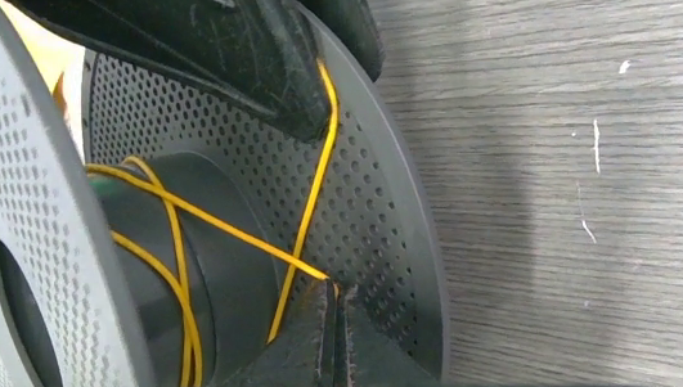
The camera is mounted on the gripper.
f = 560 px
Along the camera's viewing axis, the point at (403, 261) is 133 mm out.
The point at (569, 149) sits 177 mm from the camera.
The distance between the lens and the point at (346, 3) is 151 mm.
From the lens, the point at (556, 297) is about 172 mm away.
